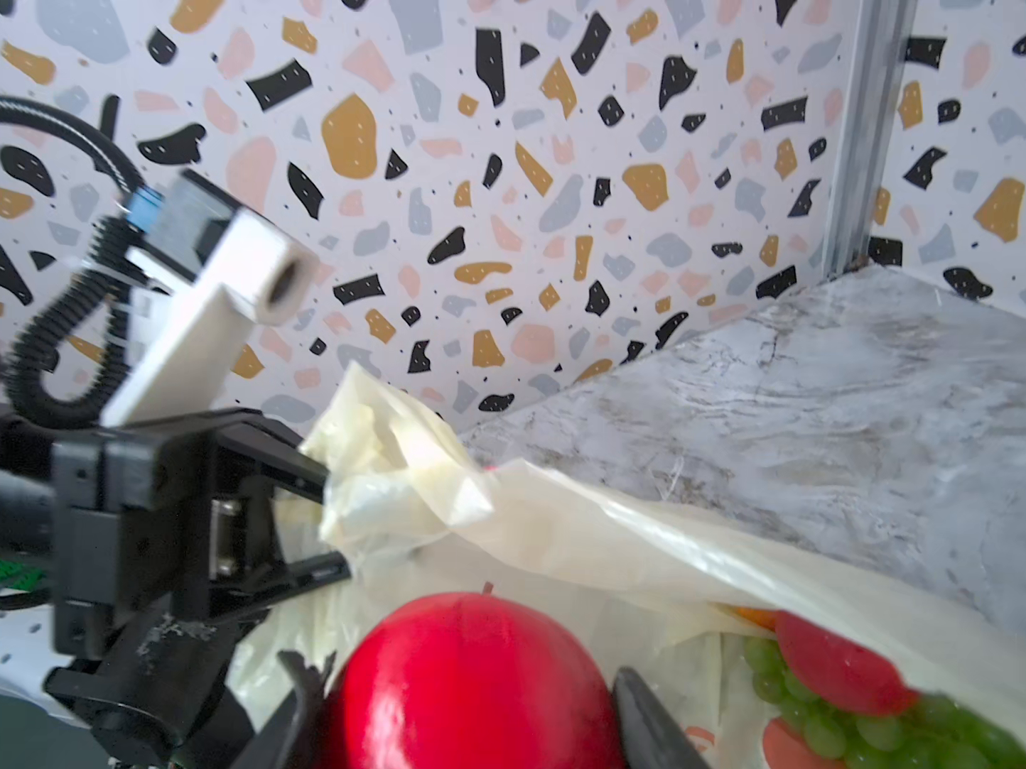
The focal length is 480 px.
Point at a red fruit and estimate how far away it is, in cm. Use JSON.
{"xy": [472, 747], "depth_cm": 6.7}
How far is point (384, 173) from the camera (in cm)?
47.6
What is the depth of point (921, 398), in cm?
41.1
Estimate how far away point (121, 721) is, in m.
0.264
